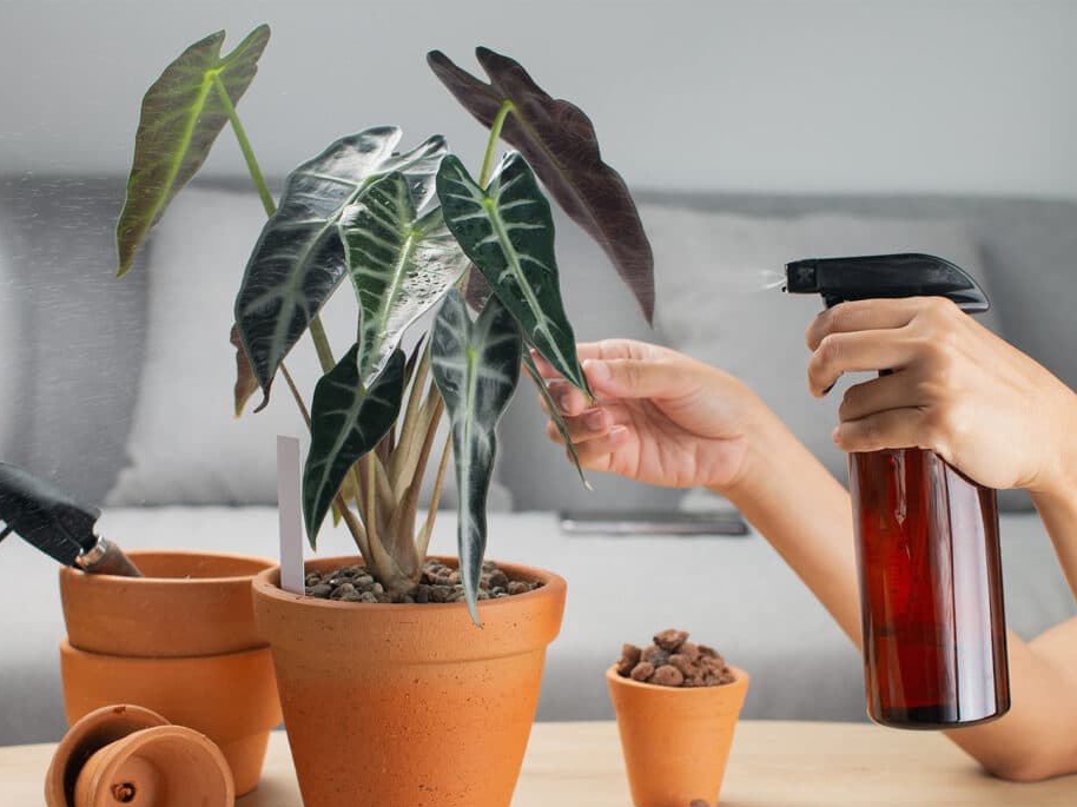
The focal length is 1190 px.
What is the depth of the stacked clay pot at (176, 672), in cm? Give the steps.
Opposite edges: (239, 556), (239, 796)
Actual size ≈ 14.2 cm
Apparent size = 796 − 556 = 240 px
Distance from the camera = focal length × actual size ÷ apparent size = 1190 × 14.2 ÷ 240 = 70.4 cm
